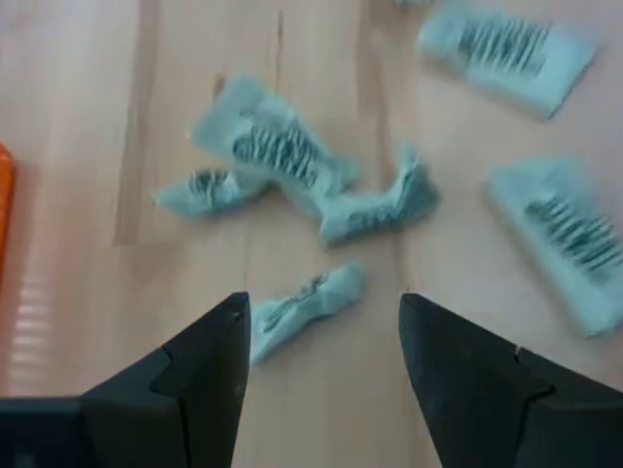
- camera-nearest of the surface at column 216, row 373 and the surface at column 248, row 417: the surface at column 216, row 373
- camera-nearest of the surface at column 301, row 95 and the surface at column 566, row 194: the surface at column 566, row 194
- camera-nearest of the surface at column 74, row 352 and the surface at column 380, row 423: the surface at column 380, row 423
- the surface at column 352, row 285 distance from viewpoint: 15.0 cm
